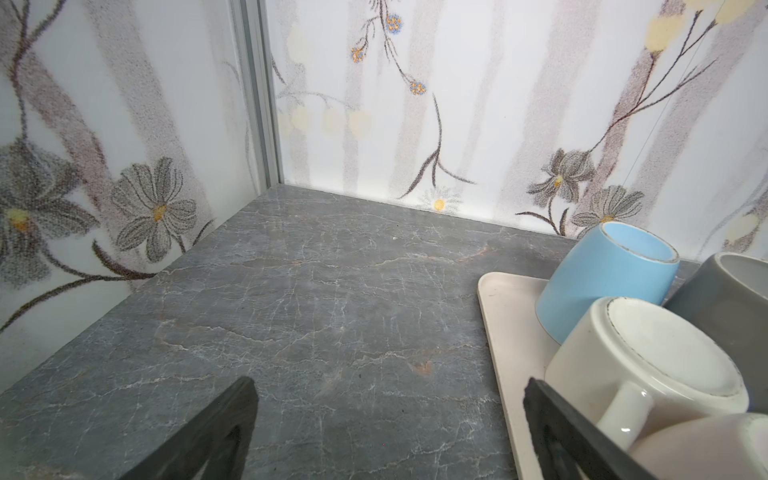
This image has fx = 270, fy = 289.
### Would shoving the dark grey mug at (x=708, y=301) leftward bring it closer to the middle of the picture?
Yes

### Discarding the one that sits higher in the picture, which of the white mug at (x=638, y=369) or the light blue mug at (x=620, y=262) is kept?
The white mug

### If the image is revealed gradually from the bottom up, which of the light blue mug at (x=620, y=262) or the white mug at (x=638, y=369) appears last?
The light blue mug

